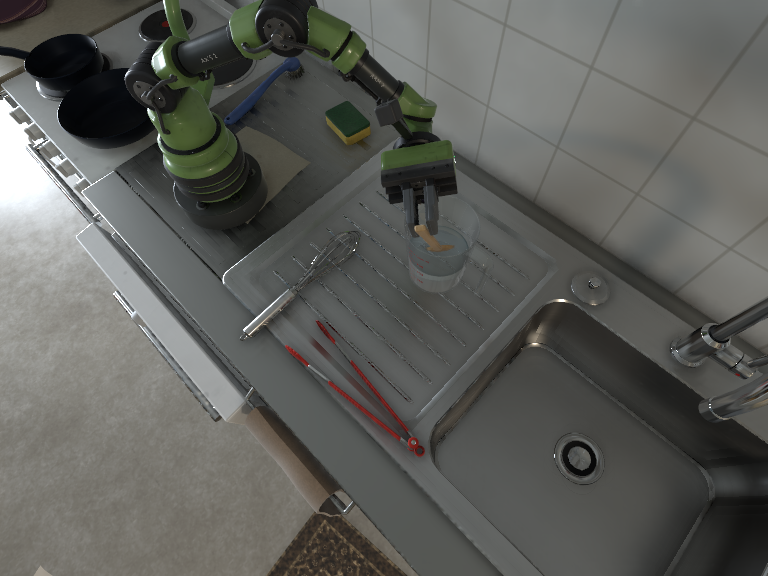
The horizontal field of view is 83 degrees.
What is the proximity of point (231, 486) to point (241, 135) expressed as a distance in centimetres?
115.8

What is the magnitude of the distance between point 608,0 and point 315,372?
65.1 cm

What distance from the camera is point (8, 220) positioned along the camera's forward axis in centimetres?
205.0

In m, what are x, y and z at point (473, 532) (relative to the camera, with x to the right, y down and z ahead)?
(0.126, 0.343, 0.608)

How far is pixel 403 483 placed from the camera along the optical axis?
2.122 ft

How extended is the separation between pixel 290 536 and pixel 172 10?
4.756 ft

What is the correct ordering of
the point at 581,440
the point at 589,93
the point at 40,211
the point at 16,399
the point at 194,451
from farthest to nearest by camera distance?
the point at 40,211 → the point at 16,399 → the point at 194,451 → the point at 581,440 → the point at 589,93

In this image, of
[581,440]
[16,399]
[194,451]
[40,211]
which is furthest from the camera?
[40,211]

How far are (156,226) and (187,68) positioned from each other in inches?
14.82

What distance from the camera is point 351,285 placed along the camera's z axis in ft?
2.636

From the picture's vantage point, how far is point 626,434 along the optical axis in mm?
823

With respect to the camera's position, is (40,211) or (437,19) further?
(40,211)

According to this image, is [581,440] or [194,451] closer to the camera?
[581,440]

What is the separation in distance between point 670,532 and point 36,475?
1.899m

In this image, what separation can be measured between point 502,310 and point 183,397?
4.418 ft

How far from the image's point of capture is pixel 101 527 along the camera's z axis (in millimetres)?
1440

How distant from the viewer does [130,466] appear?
152.5 cm

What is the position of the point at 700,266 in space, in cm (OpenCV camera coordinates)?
(50.8, -3.5, 69.5)

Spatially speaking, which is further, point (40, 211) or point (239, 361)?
point (40, 211)

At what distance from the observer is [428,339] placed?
750 millimetres

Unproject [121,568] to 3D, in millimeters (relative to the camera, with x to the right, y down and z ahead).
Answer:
(-840, 897, 1384)

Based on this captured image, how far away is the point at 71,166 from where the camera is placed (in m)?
1.040

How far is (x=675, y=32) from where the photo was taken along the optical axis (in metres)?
0.509
